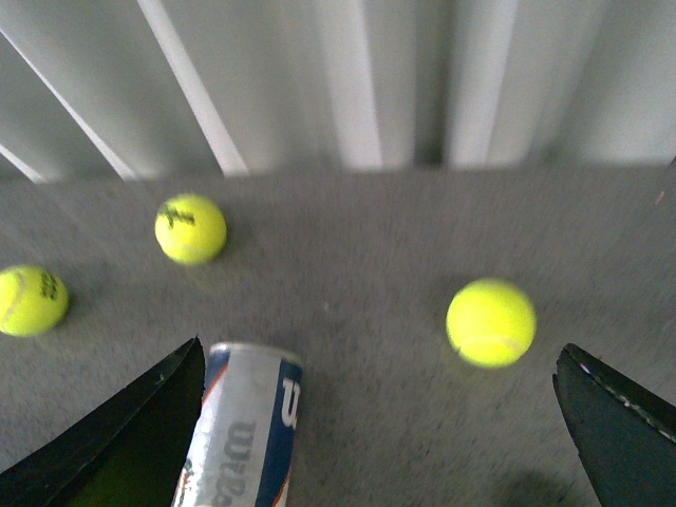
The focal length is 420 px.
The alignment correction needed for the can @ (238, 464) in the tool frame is 7 centimetres to the left and 18 centimetres down.
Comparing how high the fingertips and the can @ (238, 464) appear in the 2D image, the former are higher.
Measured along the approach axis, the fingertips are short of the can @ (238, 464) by 9 centimetres.
